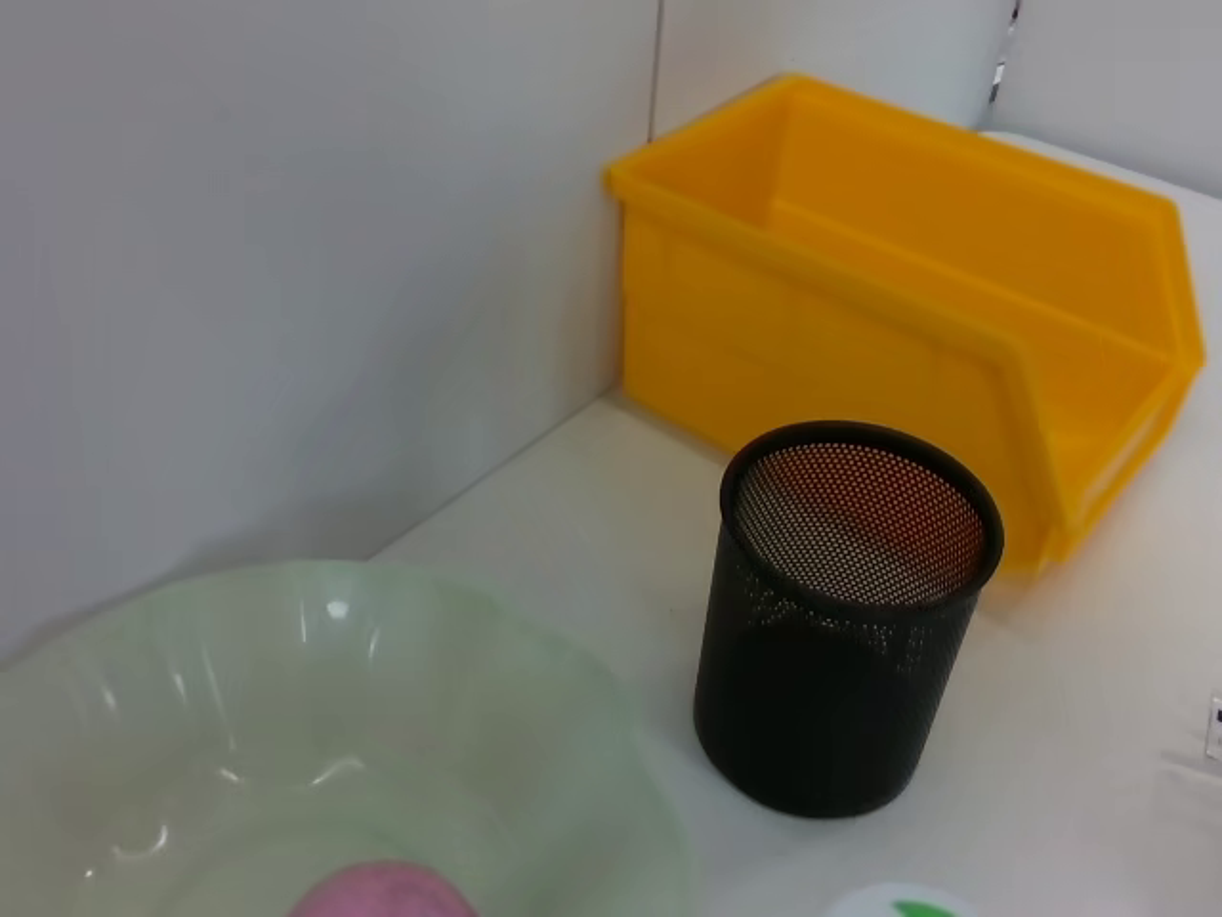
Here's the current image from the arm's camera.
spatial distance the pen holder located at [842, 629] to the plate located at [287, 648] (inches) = 7
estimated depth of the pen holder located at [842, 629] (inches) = 13
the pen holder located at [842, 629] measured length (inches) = 5
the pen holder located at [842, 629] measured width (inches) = 3
